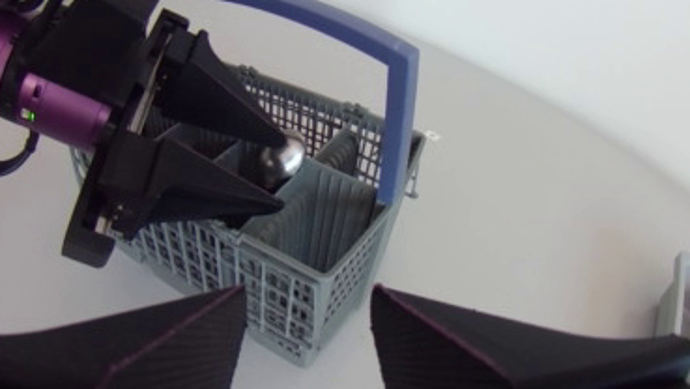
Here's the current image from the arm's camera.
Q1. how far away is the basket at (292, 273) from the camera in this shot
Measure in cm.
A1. 20.8

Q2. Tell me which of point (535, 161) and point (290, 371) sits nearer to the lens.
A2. point (290, 371)

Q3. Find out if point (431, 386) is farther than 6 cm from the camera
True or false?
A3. true

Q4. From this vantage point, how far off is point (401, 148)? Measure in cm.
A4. 21.3

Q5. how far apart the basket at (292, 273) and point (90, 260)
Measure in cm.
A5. 9.7

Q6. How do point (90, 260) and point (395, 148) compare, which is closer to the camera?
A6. point (90, 260)

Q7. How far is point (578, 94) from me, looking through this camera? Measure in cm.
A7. 62.0

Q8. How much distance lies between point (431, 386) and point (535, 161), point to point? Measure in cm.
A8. 49.4

